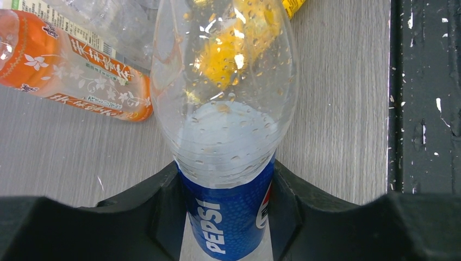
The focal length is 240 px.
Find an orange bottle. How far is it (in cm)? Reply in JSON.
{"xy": [53, 68], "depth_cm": 19.9}
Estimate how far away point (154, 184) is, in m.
0.10
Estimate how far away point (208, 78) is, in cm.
7.5
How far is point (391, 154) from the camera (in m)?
0.23
